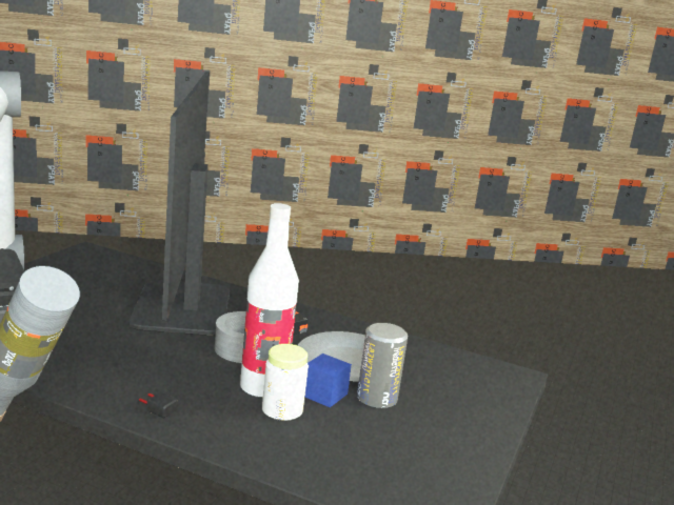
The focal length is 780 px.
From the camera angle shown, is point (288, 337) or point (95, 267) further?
point (95, 267)

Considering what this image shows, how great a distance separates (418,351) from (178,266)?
46.2 centimetres

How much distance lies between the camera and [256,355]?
1.194 meters

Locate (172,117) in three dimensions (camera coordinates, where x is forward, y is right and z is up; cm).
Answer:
(110.6, -23.5, 19.3)

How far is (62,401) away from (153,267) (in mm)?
557

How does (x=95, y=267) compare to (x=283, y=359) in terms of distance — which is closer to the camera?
(x=283, y=359)

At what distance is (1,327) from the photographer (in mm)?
808

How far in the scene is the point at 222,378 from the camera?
1.256 m

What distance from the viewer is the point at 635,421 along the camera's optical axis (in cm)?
254.8

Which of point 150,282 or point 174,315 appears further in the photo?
point 150,282

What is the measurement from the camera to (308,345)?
1.374 meters

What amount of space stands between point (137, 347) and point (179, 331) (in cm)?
9.0

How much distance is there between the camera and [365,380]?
1.213 m

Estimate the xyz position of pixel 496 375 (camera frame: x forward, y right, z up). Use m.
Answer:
(1.377, 0.283, -0.218)

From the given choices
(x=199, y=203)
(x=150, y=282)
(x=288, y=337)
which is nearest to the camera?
(x=288, y=337)

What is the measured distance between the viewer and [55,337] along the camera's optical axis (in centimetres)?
81.2

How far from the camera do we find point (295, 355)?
114.2cm

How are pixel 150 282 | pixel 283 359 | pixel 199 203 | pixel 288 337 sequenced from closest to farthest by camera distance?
pixel 283 359
pixel 288 337
pixel 199 203
pixel 150 282

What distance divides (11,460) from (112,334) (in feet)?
2.839

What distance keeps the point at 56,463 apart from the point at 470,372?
1191 mm

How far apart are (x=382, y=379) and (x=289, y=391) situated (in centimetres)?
15.5

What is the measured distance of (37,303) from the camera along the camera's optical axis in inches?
30.30

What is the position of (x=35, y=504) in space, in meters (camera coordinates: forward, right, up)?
(1.844, -0.717, -0.599)
